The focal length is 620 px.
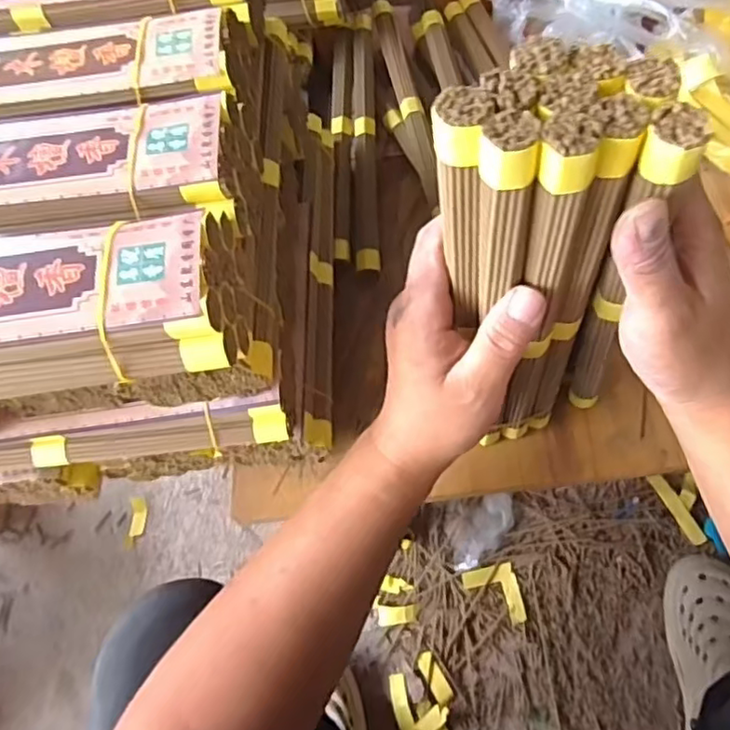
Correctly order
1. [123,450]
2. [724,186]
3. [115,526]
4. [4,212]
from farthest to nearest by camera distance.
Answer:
[115,526]
[724,186]
[123,450]
[4,212]

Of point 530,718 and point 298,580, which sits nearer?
point 298,580

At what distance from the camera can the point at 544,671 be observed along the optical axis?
2.588ft

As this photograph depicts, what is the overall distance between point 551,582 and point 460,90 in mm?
745

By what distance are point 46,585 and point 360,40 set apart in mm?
843

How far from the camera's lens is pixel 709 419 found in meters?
0.29

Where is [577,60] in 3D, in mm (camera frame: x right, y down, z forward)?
(85, -122, 229)

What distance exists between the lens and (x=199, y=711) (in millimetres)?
339

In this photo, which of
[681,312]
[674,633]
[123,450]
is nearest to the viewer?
[681,312]

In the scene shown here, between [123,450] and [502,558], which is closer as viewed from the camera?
[123,450]

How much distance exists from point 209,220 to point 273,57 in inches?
8.89

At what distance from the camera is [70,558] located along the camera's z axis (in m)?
0.97

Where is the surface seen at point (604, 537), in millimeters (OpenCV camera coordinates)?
(326, 230, 829)

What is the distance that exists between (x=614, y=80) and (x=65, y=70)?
32.2 cm

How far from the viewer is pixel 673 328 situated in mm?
256

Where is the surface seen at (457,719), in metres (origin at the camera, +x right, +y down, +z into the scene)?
(0.117, 0.425, 0.787)

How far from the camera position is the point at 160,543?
0.95 m

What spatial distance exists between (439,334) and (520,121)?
5.00 inches

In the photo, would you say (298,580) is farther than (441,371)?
Yes

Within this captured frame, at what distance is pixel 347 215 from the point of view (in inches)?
22.81

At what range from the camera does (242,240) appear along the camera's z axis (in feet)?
1.14

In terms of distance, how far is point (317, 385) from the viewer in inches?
18.58

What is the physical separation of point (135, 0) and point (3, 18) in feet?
0.28
